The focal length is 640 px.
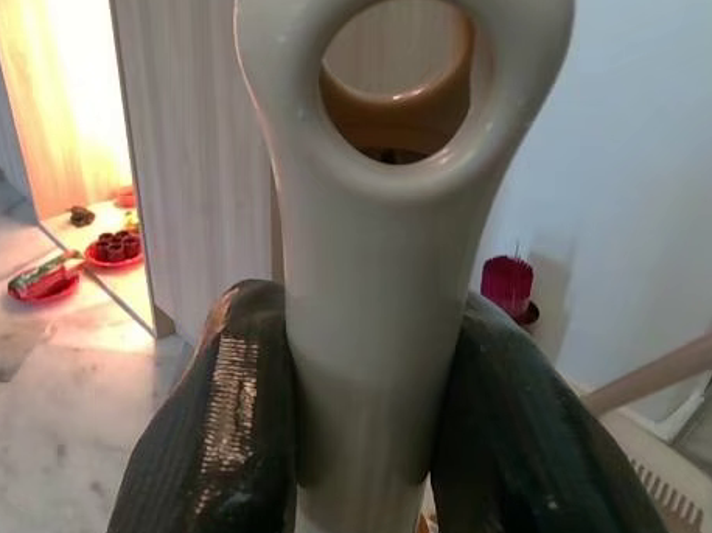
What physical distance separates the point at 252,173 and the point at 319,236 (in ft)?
2.55

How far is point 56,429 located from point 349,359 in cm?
114.3

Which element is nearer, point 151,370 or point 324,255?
point 324,255

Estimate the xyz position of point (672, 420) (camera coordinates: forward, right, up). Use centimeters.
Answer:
(104.5, 50.3, -24.6)

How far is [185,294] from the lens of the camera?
1.11 m

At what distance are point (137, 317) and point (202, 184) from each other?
52.9 cm

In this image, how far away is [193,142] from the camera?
90.1cm

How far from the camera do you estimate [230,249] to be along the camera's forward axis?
931mm

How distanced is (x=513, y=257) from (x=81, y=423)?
0.80m

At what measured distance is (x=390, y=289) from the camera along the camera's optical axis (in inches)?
2.59

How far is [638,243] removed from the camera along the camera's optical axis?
37.13 inches

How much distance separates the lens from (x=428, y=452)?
0.261 ft

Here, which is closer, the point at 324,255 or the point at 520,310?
the point at 324,255

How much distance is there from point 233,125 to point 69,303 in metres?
0.77

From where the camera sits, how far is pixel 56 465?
994 millimetres

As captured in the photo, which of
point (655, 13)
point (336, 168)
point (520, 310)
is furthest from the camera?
point (520, 310)

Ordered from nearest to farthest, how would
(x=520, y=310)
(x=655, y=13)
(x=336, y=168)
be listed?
1. (x=336, y=168)
2. (x=655, y=13)
3. (x=520, y=310)

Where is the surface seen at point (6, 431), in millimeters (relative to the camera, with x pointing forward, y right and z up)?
(1047, -599, -284)

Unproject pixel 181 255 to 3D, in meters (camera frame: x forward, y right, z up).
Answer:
(1.066, -0.299, 0.018)

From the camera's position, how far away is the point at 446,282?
68mm

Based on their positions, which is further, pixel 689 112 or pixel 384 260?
pixel 689 112

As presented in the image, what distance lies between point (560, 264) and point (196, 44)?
0.65 m

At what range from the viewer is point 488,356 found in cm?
7.1
